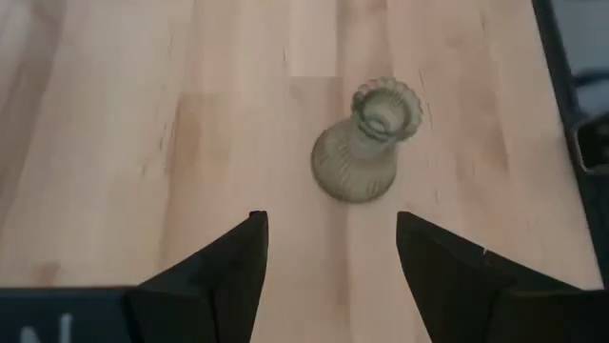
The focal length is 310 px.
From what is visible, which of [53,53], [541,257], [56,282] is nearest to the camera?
[56,282]

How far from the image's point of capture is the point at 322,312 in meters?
0.228

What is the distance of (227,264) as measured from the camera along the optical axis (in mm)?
67

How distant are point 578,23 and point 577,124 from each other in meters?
0.117

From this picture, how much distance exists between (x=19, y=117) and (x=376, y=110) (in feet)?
0.963

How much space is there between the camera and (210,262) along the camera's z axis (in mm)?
68

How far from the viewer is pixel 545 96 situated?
0.932ft

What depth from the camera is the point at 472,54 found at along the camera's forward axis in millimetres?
291

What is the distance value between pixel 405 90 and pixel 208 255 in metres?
0.138

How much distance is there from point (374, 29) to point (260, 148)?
16.0 cm

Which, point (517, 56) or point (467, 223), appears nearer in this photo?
point (467, 223)

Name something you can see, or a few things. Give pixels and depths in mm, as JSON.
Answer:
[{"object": "holder", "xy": [367, 141], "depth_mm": 179}]

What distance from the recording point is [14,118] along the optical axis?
256 millimetres

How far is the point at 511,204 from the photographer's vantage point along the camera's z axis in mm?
257

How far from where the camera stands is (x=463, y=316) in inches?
2.70

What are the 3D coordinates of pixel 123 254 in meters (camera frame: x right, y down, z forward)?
(-0.139, 0.061, 0.231)

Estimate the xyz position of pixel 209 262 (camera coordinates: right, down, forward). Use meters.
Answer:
(-0.022, 0.020, 0.068)

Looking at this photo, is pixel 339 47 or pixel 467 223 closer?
pixel 467 223
